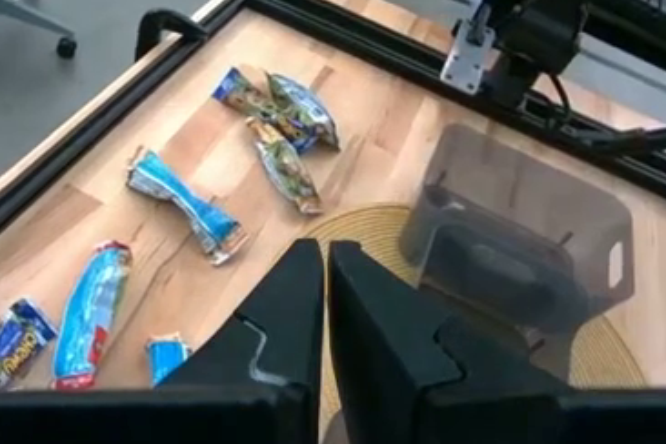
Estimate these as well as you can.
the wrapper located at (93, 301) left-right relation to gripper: Left.
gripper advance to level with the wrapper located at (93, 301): 28 centimeters.
